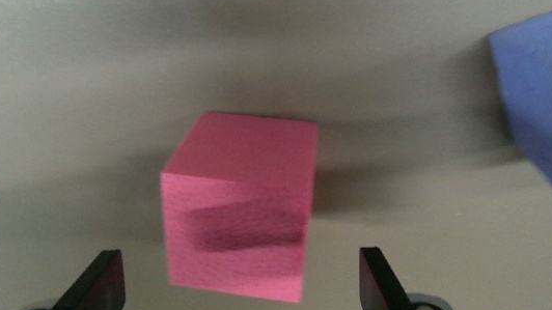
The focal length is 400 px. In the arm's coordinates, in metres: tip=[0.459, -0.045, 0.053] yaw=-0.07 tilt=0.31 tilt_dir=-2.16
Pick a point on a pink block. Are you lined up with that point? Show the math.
Pink block: at (238, 178)
Going straight down, the gripper lands at: (242, 253)
Offset right in the picture ≈ 0.000 m
Offset up in the picture ≈ 0.034 m
Picture right, in the arm's axes = (cos(yaw), sin(yaw)) = (cos(-0.07), sin(-0.07)) = (0.998, -0.070)
Picture up, in the arm's axes = (-sin(yaw), cos(yaw)) = (0.070, 0.998)
Move = offset right × picture right + offset up × picture up = 0.000 × (0.998, -0.070) + 0.034 × (0.070, 0.998) = (0.002, 0.034) m
Target = tip + move = (0.459, -0.045) + (0.002, 0.034) = (0.461, -0.011) m
Distance to move = √(0.002² + 0.034²) = 0.034 m
Lined up (within 0.02 m)? 0.034 ≥ 0.02, so no
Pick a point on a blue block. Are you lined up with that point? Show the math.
Blue block: at (544, 54)
Going straight down, the gripper lands at: (242, 253)
Offset right in the picture ≈ 0.102 m
Offset up in the picture ≈ 0.082 m
Picture right, in the arm's axes = (cos(yaw), sin(yaw)) = (cos(-0.07), sin(-0.07)) = (0.998, -0.070)
Picture up, in the arm's axes = (-sin(yaw), cos(yaw)) = (0.070, 0.998)
Move = offset right × picture right + offset up × picture up = 0.102 × (0.998, -0.070) + 0.082 × (0.070, 0.998) = (0.108, 0.075) m
Target = tip + move = (0.459, -0.045) + (0.108, 0.075) = (0.567, 0.030) m
Distance to move = √(0.108² + 0.075²) = 0.131 m
Lined up (within 0.02 m)? 0.131 ≥ 0.02, so no
